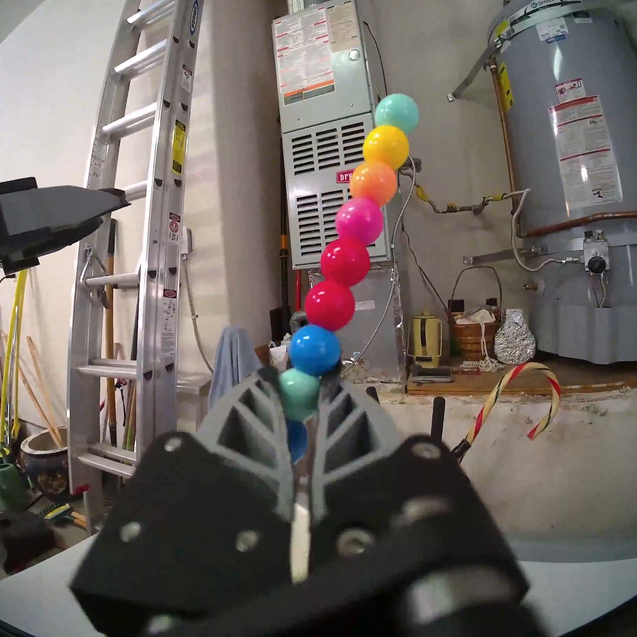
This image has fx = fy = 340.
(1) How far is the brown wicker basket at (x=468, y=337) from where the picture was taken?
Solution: It's roughly 129.0 cm from the lens.
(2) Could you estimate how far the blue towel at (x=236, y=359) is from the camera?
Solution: Depth: 99.8 cm.
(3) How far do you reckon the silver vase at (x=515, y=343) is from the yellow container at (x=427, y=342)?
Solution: roughly 35.8 cm
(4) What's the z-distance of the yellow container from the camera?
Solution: Somewhere near 127.7 cm.
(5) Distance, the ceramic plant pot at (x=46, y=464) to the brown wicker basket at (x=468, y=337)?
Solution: They're about 197.2 cm apart.
